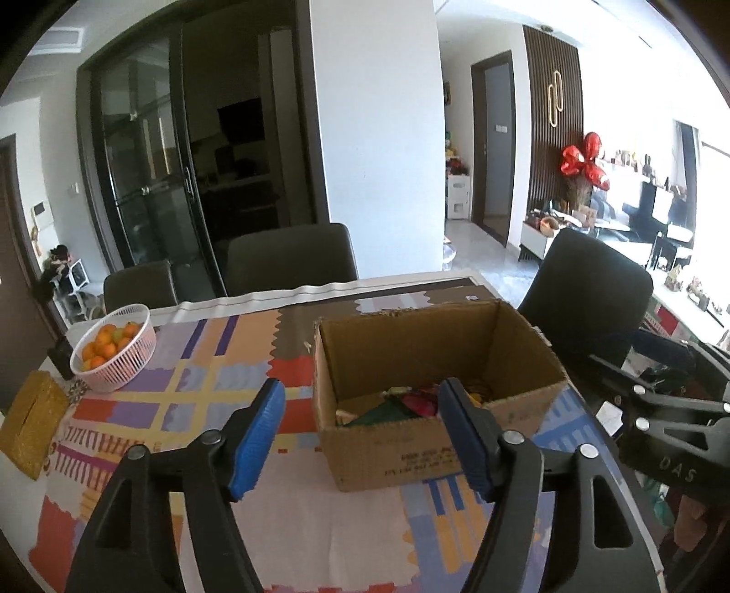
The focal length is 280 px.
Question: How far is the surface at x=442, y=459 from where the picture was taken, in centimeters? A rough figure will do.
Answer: About 24 cm.

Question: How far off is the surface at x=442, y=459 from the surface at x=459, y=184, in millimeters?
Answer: I get 3574 mm.

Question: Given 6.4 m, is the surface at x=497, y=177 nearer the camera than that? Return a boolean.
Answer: true

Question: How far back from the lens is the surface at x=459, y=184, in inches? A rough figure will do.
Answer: The camera is 124 in from the surface at x=459, y=184.

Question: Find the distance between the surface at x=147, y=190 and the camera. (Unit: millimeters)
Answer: That's 1204 mm.

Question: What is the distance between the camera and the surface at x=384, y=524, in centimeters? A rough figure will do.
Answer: About 24 cm from the camera.

